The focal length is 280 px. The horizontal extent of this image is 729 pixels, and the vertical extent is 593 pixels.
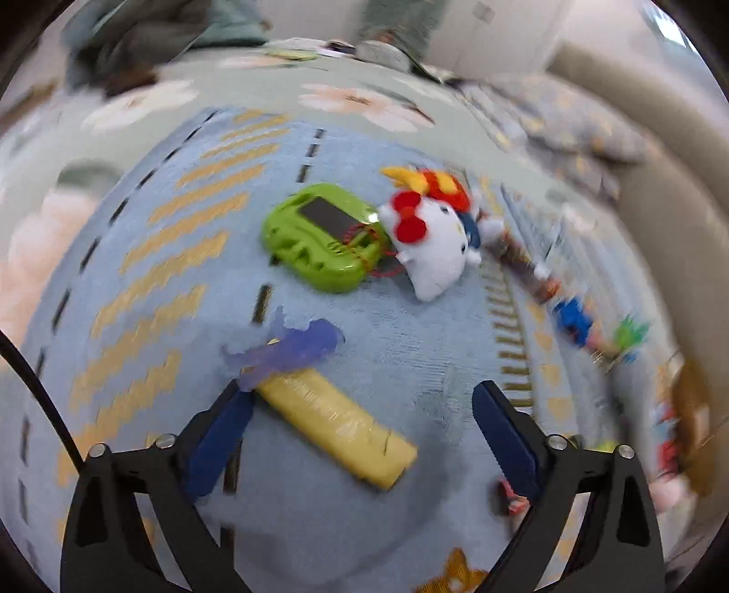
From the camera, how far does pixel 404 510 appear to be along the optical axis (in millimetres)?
97

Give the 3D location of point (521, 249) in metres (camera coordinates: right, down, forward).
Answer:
(0.131, -0.045, 0.202)

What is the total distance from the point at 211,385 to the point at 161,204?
0.130m

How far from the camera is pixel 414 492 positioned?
0.103m

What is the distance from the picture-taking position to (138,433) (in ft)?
0.265

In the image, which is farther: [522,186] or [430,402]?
[522,186]

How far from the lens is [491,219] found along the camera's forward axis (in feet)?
0.564

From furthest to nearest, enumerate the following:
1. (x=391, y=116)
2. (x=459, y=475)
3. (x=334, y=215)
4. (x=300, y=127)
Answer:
(x=391, y=116) > (x=300, y=127) > (x=334, y=215) > (x=459, y=475)

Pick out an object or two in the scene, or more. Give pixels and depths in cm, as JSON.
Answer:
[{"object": "yellow tube", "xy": [337, 426], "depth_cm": 10.1}, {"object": "green handheld game", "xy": [321, 241], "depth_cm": 14.6}, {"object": "pale blue patterned rug", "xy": [391, 346], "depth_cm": 14.1}, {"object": "white cat plush", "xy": [433, 248], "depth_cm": 14.3}, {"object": "translucent purple whale toy", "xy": [285, 349], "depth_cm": 11.1}]

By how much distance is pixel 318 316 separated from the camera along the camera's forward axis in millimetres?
139

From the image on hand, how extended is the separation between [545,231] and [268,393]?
0.345m

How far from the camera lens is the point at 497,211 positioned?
0.263 m

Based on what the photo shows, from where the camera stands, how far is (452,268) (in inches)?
5.83

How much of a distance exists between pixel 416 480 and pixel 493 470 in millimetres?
46

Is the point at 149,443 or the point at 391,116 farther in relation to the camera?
the point at 391,116

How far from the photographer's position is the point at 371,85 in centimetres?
43.9

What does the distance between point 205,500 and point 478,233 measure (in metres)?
0.216

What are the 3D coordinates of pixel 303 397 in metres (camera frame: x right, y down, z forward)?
(-0.023, 0.037, 0.105)
